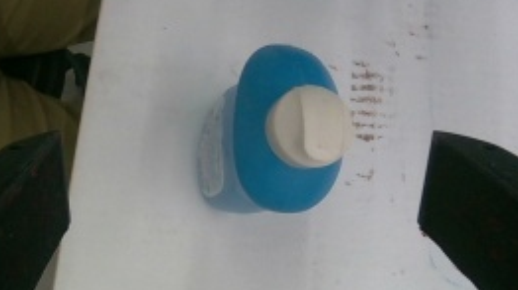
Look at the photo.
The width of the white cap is 1.3 inches.
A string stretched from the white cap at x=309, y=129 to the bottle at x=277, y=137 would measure 0.5 inches.
